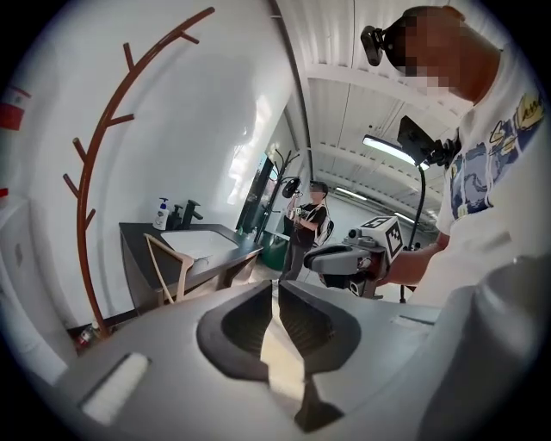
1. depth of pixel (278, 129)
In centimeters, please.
I'd say 178.9 centimeters.
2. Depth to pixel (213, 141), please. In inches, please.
It's about 30.0 inches away.
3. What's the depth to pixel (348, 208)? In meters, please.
Approximately 4.333 meters.
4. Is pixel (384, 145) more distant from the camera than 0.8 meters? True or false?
True.
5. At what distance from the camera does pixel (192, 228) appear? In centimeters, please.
Depth: 79.6 centimeters.
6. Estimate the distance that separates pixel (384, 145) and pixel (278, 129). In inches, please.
It's about 63.5 inches.
